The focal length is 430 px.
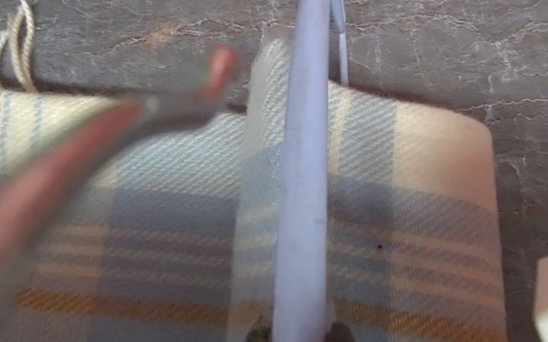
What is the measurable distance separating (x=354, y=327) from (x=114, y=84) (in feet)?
0.563

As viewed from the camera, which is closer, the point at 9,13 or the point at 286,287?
the point at 286,287

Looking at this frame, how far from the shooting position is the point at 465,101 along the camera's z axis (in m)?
0.238

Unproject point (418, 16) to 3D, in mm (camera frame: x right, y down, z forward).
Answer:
(92, -92, 257)

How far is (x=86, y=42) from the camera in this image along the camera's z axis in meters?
0.250

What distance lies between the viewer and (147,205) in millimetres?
200

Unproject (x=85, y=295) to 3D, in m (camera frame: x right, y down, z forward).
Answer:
(-0.076, 0.046, 0.189)

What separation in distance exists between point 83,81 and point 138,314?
12.6 cm

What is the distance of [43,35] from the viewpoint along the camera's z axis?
0.252 m

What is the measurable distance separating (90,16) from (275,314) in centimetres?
22.8

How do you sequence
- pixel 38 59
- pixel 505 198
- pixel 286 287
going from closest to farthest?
1. pixel 286 287
2. pixel 505 198
3. pixel 38 59

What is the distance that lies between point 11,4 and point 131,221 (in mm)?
164

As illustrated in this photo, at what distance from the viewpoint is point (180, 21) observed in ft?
0.837

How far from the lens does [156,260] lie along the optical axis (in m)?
0.193

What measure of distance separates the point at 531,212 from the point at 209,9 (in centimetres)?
21.1

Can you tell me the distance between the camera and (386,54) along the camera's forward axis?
0.248m

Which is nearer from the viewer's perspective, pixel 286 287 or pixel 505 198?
pixel 286 287

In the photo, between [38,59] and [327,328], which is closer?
[327,328]

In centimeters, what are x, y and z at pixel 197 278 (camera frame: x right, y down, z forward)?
(-3.1, 4.1, 19.2)

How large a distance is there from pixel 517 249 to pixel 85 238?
7.98 inches

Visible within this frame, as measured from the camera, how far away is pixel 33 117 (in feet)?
0.678

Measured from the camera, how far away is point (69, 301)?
0.188 metres

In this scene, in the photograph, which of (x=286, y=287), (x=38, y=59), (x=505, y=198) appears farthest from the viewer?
(x=38, y=59)
